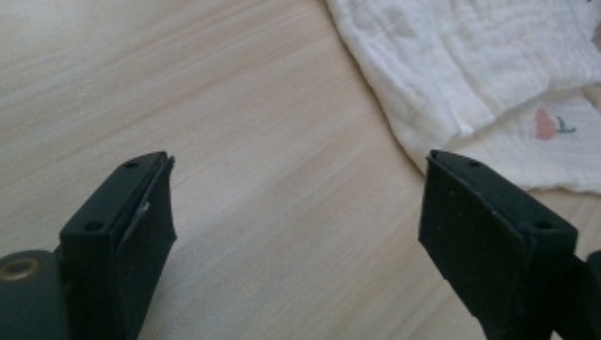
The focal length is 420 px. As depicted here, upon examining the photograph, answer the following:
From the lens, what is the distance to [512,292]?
2.89 inches

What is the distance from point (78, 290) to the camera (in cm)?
6.4

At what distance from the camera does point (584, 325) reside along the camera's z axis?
0.219ft

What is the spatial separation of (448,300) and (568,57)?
0.433 ft

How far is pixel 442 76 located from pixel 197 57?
0.108 metres

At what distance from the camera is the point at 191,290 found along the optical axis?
0.117 m

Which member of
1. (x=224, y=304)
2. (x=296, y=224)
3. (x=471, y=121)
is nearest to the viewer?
(x=224, y=304)

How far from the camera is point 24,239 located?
10.7 centimetres

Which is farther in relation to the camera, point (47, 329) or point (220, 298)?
point (220, 298)

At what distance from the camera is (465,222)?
86mm

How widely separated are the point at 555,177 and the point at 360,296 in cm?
11.5

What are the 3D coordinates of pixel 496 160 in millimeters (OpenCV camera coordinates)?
(82, -4, 187)

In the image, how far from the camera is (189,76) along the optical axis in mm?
156

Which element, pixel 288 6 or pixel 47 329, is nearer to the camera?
pixel 47 329

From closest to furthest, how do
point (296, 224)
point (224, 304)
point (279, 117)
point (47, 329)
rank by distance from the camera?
point (47, 329)
point (224, 304)
point (296, 224)
point (279, 117)

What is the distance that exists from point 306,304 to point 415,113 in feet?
0.310

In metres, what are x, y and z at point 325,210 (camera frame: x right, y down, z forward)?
(0.008, 0.014, 0.146)

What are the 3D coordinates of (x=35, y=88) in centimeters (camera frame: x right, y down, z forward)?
(-8.9, -2.7, 13.1)

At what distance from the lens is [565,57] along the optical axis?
200 millimetres

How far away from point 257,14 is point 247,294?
4.94 inches

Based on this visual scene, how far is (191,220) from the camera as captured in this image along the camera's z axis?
127 millimetres

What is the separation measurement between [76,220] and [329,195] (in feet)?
0.316

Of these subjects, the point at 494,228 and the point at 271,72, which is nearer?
the point at 494,228
